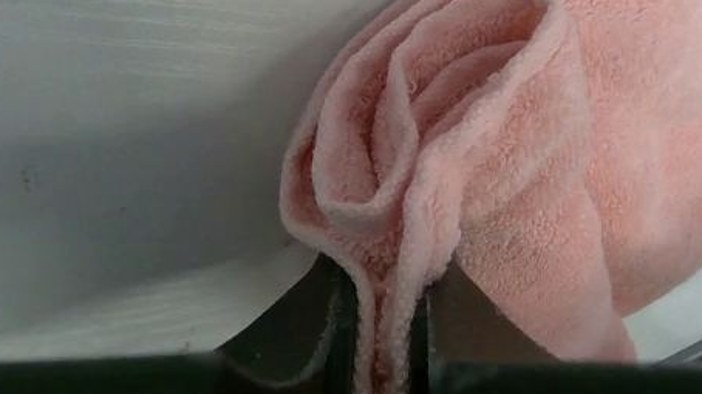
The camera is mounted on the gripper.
How far off are the gripper fingertips from the rolled hem located at (x=395, y=261)? [inches] Reply in plain English.

Distance from the fingertips to the rolled hem located at (x=395, y=261): 1.7 in.

